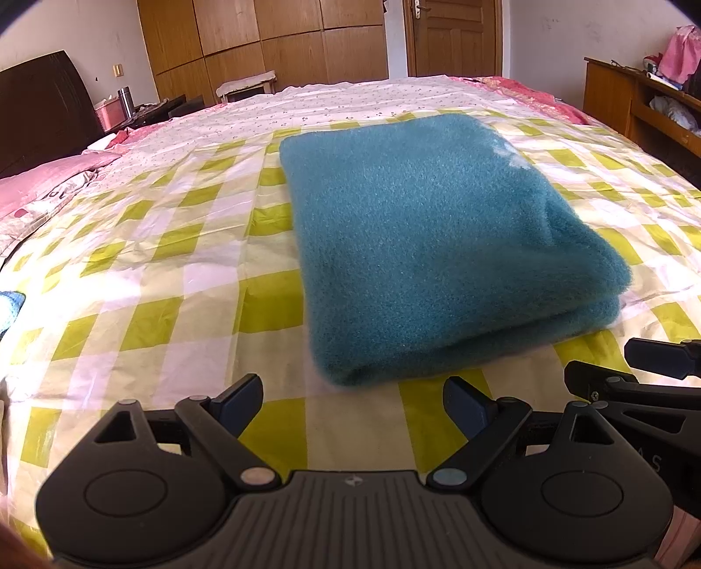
Which one is less deep in the scene, the surface at 197,290 or the surface at 248,153?
surface at 197,290
Report the depth value at the surface at 486,367. Answer in centimeters. Round it. Just the number.
19
Report the depth value at the surface at 308,442. Answer in centimeters. Round it. Just the number.
17
Tell me if the surface at 299,389 is beyond 8.9 centimeters from the camera. True or false?
true
How far back from the lens is the surface at 446,350, in centimeters? Round it. Just the number.
17
